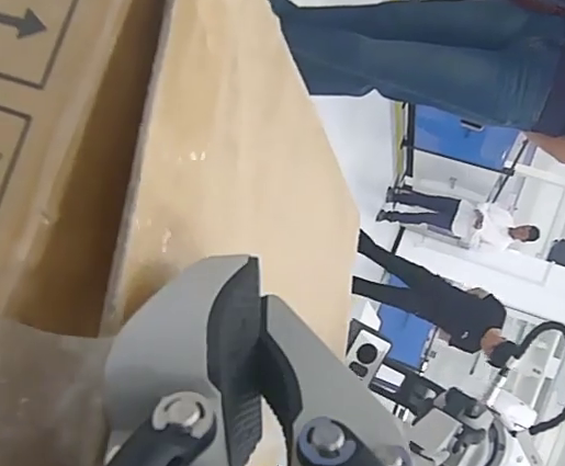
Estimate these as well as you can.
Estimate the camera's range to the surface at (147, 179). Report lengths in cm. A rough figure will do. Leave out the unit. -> 11
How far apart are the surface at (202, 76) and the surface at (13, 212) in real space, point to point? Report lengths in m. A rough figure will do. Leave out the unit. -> 0.05
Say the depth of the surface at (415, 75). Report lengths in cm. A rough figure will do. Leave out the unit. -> 158
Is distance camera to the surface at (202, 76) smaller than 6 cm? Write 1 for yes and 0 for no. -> 0
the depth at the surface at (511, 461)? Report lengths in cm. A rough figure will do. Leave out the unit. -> 43
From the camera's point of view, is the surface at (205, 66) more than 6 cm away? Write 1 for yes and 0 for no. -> 1
